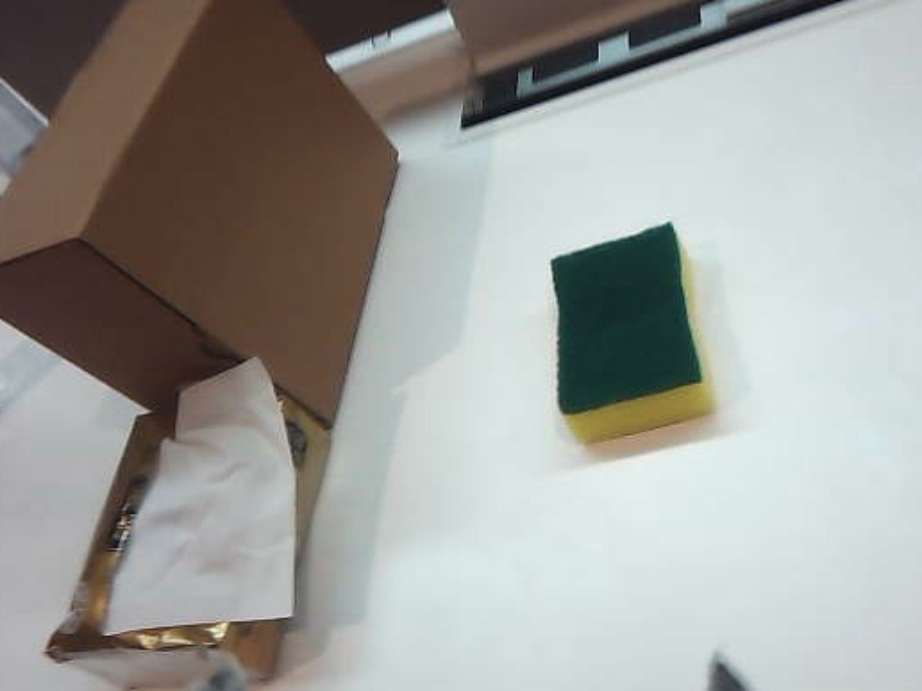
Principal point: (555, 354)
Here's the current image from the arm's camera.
quick one: x, y, z of the sponge from the camera in inches? axes x right, y down, z forward. -> 1.4, 0.2, 15.0
